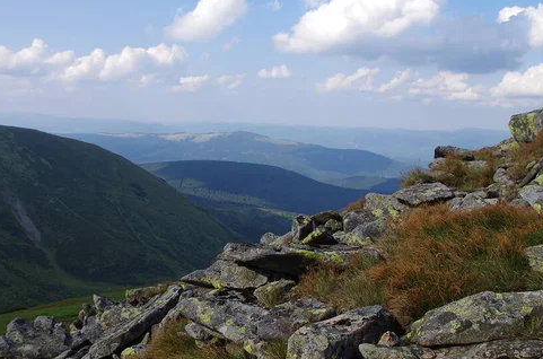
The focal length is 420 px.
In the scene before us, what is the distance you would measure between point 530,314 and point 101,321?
68.9ft

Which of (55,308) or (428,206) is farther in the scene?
(55,308)

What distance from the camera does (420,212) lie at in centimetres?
1419

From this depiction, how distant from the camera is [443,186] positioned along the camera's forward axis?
19320 millimetres

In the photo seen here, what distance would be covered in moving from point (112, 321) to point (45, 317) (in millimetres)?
7539

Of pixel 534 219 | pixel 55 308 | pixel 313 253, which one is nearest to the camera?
pixel 534 219

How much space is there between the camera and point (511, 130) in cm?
2551

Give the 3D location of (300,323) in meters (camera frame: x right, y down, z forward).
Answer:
(0.68, 3.34, 9.85)

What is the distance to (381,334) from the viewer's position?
28.2ft

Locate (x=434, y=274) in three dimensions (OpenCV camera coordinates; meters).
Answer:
(3.59, 2.10, 9.43)

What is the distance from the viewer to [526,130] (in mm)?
23653

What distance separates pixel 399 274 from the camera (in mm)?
9858

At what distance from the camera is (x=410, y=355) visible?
749 cm

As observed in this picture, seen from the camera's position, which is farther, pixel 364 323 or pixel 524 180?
pixel 524 180

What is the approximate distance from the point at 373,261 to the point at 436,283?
9.98ft

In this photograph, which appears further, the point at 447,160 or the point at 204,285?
the point at 447,160

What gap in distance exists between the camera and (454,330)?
25.5 feet

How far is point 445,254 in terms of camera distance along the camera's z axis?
33.6ft

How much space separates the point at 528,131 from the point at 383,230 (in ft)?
42.0

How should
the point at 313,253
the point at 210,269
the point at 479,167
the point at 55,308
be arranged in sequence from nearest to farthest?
the point at 313,253 < the point at 210,269 < the point at 479,167 < the point at 55,308

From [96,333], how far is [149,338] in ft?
22.8

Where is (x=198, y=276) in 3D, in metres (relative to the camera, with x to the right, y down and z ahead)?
(-3.37, 4.41, 19.24)

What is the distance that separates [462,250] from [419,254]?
3.20 feet
